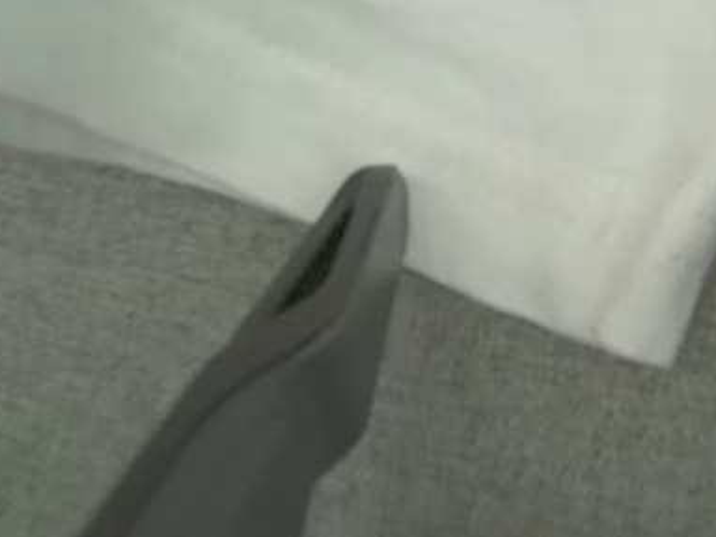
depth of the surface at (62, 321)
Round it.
13 cm
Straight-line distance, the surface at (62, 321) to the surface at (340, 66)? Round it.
5 cm
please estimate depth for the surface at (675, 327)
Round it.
10 cm
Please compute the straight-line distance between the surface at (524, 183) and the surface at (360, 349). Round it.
3 cm
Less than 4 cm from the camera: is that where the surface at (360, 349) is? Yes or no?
No
